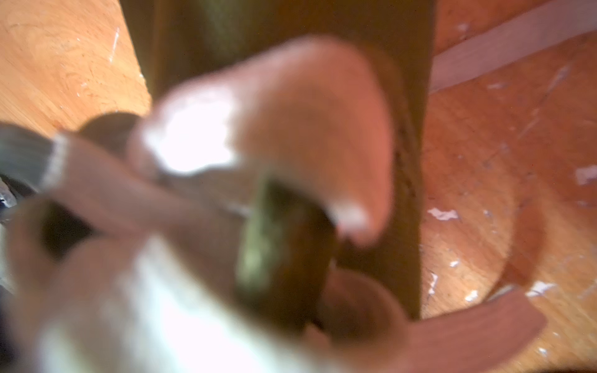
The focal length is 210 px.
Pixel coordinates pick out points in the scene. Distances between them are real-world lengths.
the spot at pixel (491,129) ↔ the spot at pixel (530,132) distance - 0.012m
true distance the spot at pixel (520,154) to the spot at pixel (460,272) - 0.057m
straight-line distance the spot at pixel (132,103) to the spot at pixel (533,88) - 0.196m
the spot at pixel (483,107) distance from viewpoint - 0.076m
